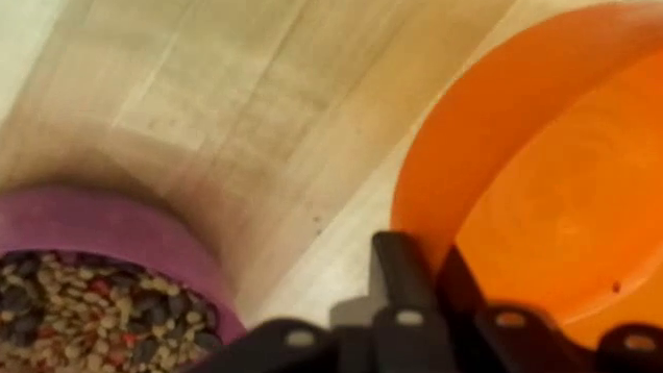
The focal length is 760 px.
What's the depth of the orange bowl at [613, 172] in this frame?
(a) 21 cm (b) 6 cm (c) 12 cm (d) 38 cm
(a) 21 cm
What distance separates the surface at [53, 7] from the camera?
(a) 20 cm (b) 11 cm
(a) 20 cm
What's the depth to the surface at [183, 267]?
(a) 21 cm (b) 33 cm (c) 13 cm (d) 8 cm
(a) 21 cm
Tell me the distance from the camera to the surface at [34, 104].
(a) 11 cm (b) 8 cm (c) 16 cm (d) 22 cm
(d) 22 cm
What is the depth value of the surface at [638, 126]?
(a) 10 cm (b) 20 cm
(b) 20 cm
